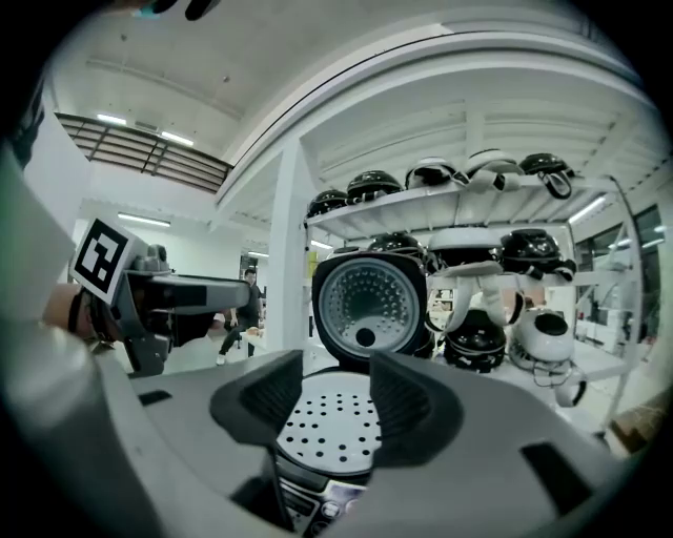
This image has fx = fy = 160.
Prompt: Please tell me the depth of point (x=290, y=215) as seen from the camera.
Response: 1043 mm

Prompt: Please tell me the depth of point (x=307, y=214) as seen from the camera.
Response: 1058 mm

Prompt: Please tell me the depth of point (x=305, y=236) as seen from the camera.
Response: 1090 mm

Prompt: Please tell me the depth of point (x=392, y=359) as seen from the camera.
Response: 78 mm

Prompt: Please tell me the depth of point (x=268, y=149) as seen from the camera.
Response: 1425 mm

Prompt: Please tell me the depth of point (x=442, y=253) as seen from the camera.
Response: 591 mm

